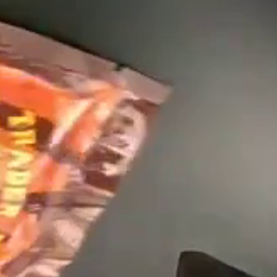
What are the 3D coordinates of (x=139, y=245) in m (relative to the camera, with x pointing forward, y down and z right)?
(0.164, 0.031, 0.000)

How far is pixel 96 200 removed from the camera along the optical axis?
153 millimetres

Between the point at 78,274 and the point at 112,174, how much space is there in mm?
34

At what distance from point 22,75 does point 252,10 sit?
5.8 cm

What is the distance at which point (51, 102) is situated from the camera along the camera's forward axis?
0.436 feet

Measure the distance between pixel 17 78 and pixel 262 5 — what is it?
2.41 inches

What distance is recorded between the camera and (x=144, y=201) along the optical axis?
6.23 inches

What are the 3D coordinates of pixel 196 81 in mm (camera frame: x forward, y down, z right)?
(149, -14, 14)

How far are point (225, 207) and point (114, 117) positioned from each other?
4.5cm

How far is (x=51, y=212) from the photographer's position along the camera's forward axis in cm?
14.7

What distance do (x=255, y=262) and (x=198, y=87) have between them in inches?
2.40

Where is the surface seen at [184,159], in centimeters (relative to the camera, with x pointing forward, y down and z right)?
(15.6, 0.6, 1.2)

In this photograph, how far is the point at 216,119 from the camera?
0.154 metres

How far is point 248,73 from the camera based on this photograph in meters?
0.152

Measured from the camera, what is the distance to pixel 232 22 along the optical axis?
5.72 inches

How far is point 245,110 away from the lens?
0.511ft

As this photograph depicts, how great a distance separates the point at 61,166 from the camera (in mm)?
141
